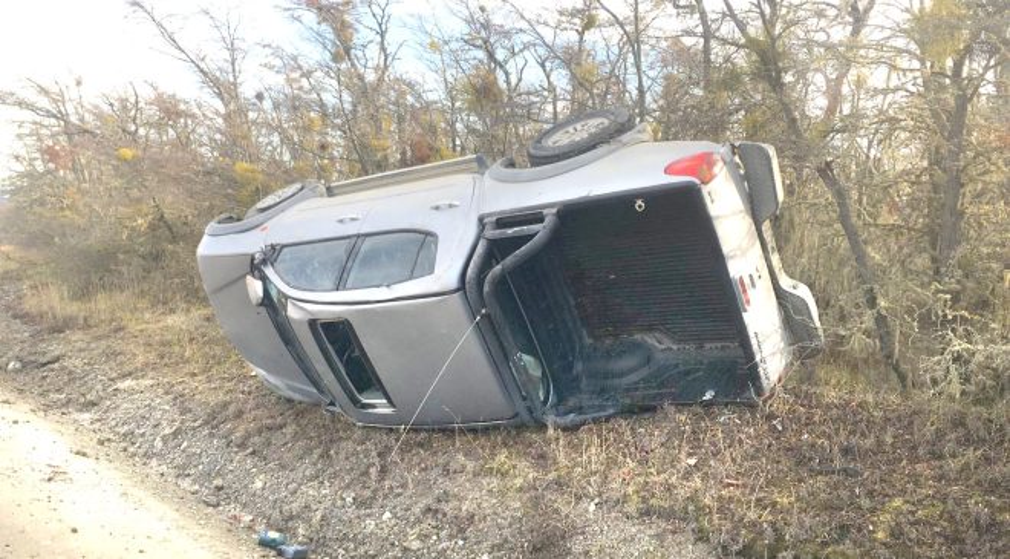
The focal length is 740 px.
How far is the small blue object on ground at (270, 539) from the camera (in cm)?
469.9
